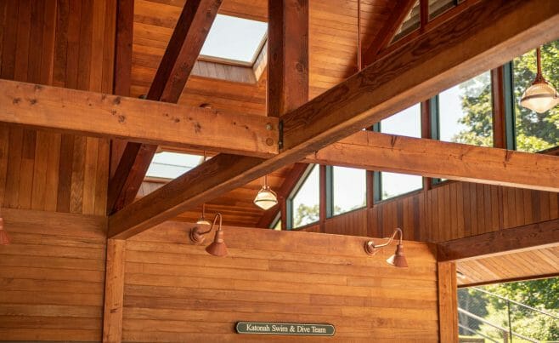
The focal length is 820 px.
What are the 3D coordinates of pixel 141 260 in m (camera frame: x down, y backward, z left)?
(0.95, -8.80, 1.49)

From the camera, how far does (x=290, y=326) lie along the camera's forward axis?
9305mm

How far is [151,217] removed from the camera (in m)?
7.09

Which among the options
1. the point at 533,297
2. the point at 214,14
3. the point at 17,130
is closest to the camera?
the point at 214,14

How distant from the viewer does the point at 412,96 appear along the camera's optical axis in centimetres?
381

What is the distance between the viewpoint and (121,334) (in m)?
8.47

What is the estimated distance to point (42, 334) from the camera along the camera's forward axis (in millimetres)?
8117

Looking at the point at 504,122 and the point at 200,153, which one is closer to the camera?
the point at 504,122

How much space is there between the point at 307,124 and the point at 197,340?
192 inches

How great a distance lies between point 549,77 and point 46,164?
5583 mm

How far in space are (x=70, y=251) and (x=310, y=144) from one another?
4.53 m

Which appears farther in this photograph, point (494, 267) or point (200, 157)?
point (200, 157)

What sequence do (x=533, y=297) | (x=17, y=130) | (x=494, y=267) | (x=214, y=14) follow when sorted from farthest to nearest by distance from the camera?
(x=533, y=297) > (x=494, y=267) > (x=17, y=130) > (x=214, y=14)

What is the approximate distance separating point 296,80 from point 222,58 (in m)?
7.60

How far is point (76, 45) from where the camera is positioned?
8.88 meters

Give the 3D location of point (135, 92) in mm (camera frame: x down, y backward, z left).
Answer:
(-1150, -11898, 2096)

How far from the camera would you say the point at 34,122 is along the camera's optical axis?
14.6 feet

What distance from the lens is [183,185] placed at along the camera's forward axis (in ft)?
21.2

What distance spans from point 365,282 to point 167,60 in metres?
4.28

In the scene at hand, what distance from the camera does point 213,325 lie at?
8.99 metres

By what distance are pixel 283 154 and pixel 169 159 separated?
8.59 meters

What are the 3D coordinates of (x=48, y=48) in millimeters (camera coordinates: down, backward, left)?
(-1310, -8695, 2454)
